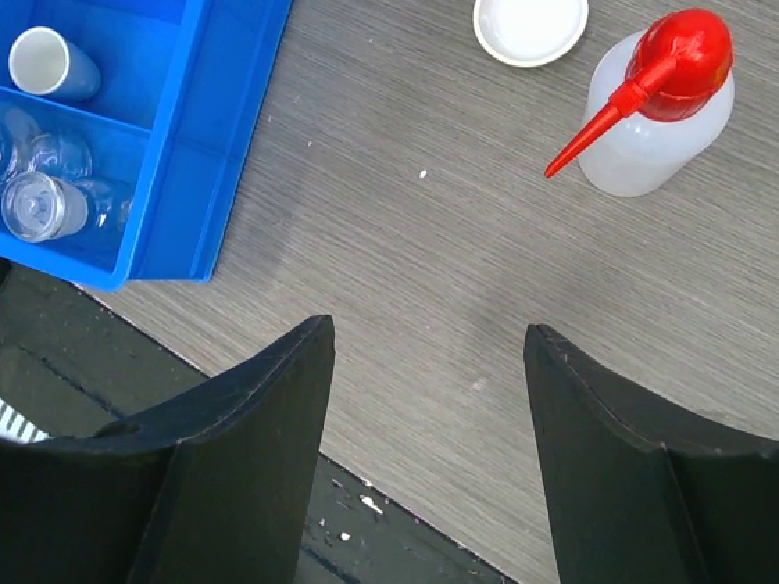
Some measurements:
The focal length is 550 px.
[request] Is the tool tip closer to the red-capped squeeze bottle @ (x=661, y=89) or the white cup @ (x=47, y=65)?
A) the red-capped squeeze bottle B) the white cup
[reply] A) the red-capped squeeze bottle
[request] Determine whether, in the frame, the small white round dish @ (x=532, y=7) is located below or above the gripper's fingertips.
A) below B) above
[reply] B) above
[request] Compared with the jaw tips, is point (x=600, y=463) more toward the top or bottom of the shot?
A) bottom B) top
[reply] A) bottom
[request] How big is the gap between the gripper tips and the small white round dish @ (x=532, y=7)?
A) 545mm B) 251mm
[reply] B) 251mm
